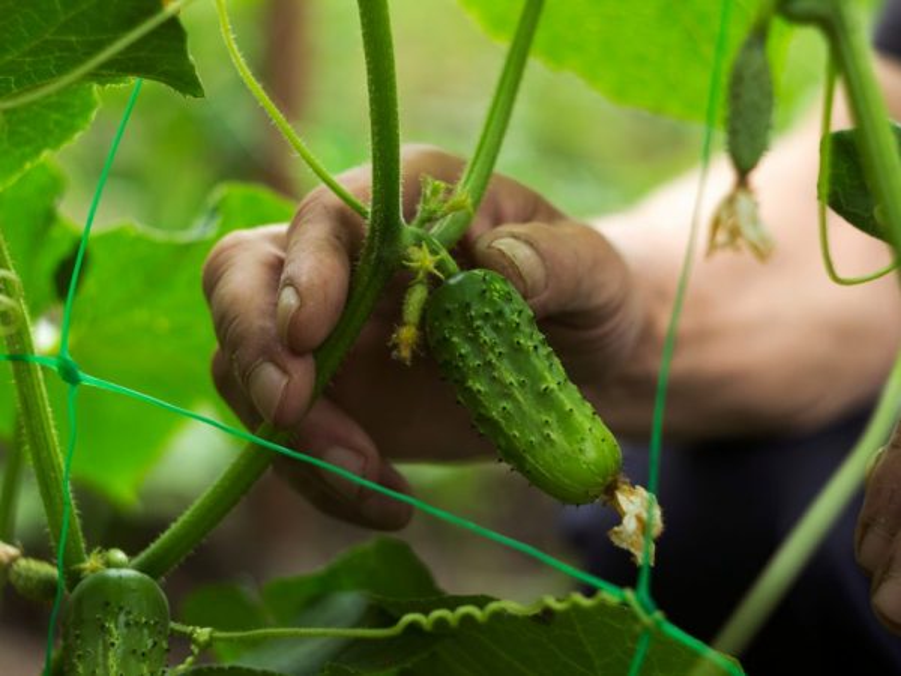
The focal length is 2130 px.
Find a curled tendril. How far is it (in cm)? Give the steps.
Position in the image: (496, 609)
Opposite edges: (394, 627), (611, 598)
Span in the image = √((611 - 394)² + (627 - 598)²) = 219 px
Real span ≈ 5.7 cm
Depth = focal length · real span / span in the image = 2130 · 5.7 / 219 = 55.4 cm
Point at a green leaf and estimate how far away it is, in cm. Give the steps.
Position in the image: (150, 335)
Opposite edges: (93, 485), (229, 185)
Span in the image = √((229 - 93)² + (485 - 185)²) = 329 px
Real span ≈ 13.5 cm
Depth = focal length · real span / span in the image = 2130 · 13.5 / 329 = 87.4 cm
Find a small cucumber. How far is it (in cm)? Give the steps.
Position in the image: (518, 388)
Opposite edges: (446, 283), (596, 499)
Span in the image = √((596 - 446)² + (499 - 283)²) = 263 px
Real span ≈ 6.9 cm
Depth = focal length · real span / span in the image = 2130 · 6.9 / 263 = 55.9 cm
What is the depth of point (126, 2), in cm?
54.5
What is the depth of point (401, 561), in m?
0.668
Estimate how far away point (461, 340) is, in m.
0.561
